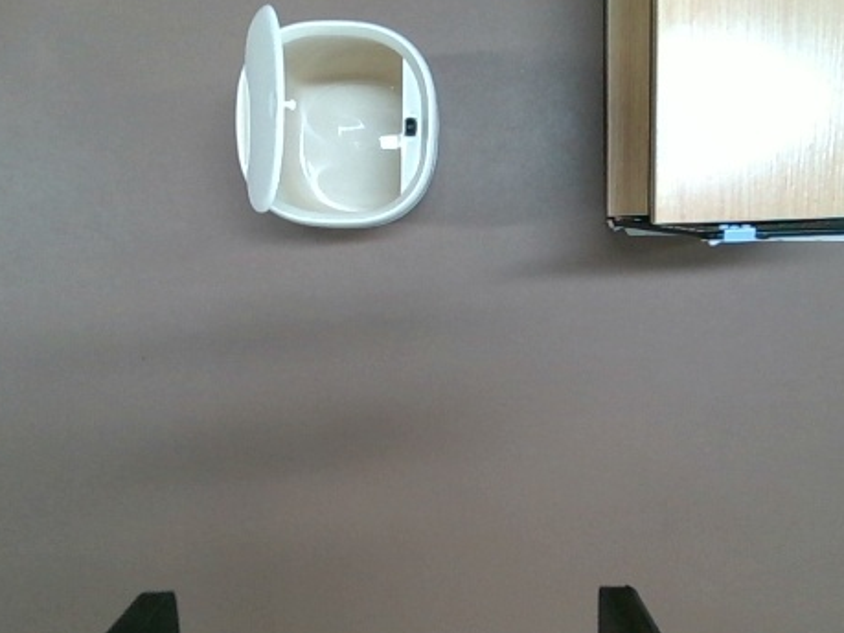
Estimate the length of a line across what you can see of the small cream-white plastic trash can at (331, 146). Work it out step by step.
Physical span ≈ 13.3 cm
Opposite edges: (318, 227), (354, 21)
Span in the image = sqrt((354 - 318)^2 + (227 - 21)^2) = 209 px
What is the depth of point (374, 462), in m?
0.646
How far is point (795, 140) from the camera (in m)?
0.429
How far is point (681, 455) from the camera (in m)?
0.635
